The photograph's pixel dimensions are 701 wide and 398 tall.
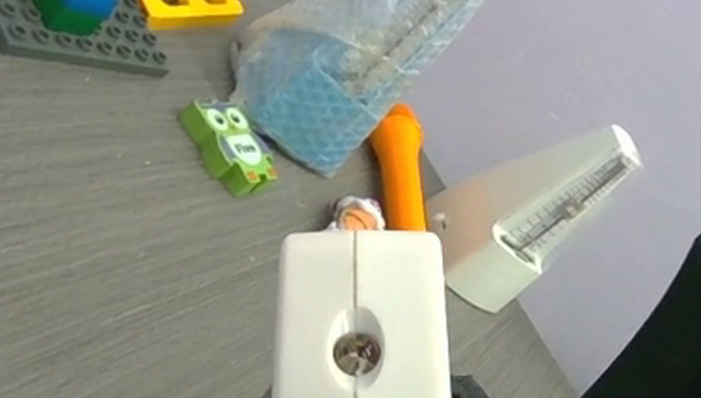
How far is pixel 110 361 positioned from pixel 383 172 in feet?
1.242

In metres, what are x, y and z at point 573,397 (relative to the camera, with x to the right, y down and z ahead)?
(0.237, 0.210, 0.821)

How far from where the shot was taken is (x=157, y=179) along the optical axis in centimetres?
52.1

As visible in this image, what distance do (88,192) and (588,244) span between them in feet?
1.832

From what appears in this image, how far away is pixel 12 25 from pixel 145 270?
0.161 meters

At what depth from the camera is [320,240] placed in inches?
3.90

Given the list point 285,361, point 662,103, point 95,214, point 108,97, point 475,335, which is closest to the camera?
point 285,361

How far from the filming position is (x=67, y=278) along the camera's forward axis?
42.2 cm

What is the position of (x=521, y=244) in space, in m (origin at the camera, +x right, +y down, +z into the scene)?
(0.160, 0.043, 0.738)

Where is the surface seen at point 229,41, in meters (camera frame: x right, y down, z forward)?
(-0.099, -0.129, 0.695)

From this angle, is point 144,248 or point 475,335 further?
point 475,335

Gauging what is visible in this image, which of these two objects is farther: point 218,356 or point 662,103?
point 662,103

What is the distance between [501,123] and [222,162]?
0.412 metres

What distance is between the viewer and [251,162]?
57.7cm

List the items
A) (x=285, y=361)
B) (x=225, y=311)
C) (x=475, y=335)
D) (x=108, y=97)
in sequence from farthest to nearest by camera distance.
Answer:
(x=475, y=335) → (x=108, y=97) → (x=225, y=311) → (x=285, y=361)

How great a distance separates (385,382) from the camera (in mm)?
91

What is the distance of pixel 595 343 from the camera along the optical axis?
0.854m

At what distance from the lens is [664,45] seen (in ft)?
2.623

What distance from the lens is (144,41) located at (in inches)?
22.85

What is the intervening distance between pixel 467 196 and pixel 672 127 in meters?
0.228

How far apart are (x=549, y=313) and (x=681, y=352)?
28.83 inches

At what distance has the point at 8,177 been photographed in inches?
17.03

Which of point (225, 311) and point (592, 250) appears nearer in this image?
point (225, 311)
